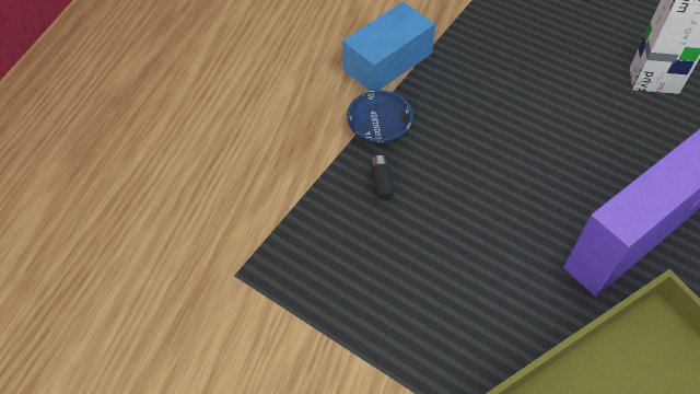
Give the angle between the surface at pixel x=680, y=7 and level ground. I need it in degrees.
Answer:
90
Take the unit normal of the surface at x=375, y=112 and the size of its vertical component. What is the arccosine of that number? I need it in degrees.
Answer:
0
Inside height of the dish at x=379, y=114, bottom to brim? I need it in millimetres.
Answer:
10
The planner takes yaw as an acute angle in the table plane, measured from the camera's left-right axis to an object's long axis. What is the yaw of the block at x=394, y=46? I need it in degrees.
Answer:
42
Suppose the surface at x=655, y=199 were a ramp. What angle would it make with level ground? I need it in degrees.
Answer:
0
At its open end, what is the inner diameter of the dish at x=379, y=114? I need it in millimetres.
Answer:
61
